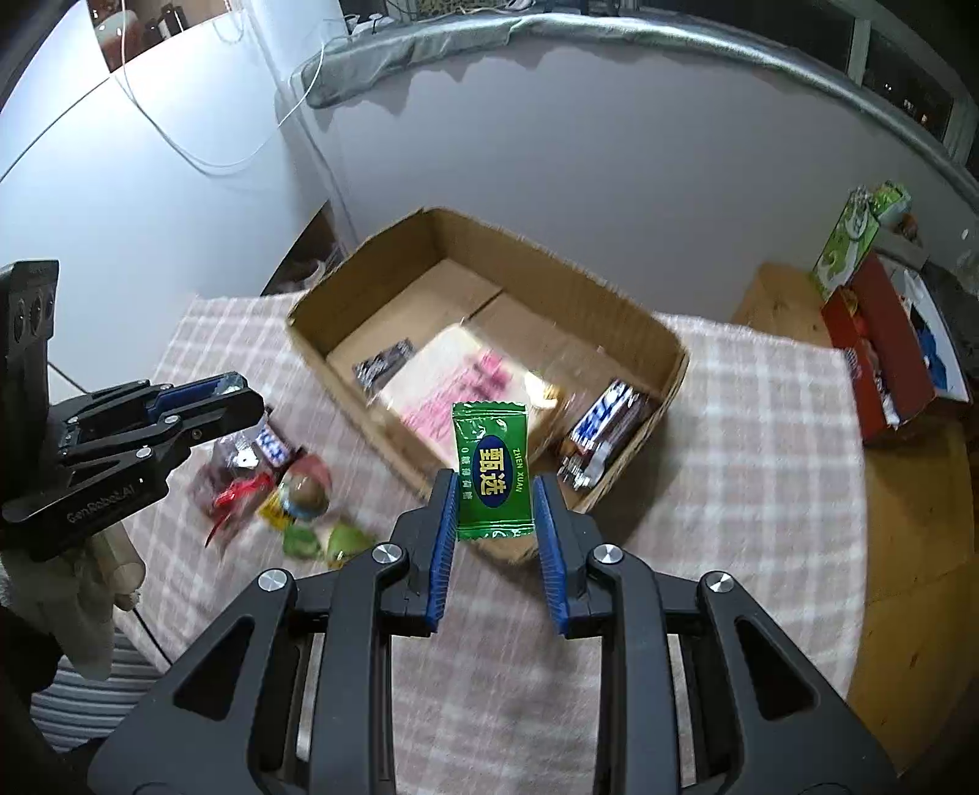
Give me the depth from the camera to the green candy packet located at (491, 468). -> 11.9 centimeters
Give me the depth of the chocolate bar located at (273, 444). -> 26.1 centimeters
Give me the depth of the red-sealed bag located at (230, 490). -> 23.9 centimeters
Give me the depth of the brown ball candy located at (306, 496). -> 24.0 centimeters
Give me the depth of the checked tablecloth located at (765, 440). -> 22.6 centimeters
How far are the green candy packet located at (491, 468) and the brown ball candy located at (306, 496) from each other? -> 18.7 centimeters
